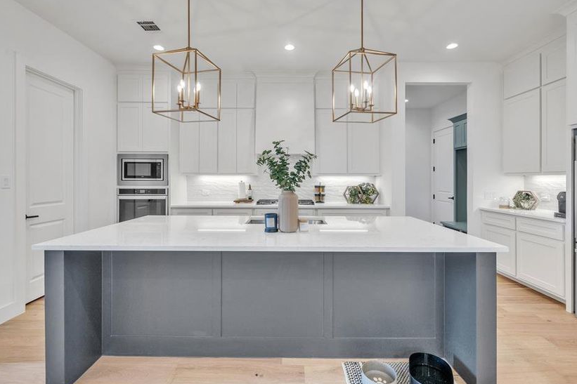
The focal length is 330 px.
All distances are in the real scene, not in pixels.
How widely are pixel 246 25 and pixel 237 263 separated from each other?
2.50m

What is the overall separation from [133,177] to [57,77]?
1.54 meters

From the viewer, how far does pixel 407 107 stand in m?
6.92

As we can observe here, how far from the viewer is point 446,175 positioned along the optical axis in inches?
249

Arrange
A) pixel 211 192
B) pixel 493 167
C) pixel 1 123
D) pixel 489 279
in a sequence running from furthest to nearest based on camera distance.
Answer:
pixel 211 192
pixel 493 167
pixel 1 123
pixel 489 279

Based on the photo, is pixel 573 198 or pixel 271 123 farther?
pixel 271 123

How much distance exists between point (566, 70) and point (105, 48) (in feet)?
16.3

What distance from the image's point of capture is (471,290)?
6.14ft

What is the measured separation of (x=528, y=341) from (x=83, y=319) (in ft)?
10.3

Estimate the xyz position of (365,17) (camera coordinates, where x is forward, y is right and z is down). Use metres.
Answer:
(3.24, 0.76, -1.70)

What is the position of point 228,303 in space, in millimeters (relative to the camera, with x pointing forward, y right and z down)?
(2206, -403, 747)

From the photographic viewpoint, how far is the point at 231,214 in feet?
15.0

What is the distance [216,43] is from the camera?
3849 mm

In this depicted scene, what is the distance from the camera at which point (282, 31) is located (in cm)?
353

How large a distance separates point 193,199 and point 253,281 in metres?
3.28

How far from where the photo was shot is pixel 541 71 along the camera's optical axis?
12.2 ft

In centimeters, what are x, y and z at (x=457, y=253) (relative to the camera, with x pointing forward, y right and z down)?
(201, 104, 37)

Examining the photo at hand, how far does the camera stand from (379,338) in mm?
2199

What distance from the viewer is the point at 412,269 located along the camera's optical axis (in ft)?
7.14

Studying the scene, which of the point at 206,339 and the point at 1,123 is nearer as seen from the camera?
the point at 206,339

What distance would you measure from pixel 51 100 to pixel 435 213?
6.56m

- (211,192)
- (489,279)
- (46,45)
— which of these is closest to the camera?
(489,279)

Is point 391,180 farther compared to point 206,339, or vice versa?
point 391,180
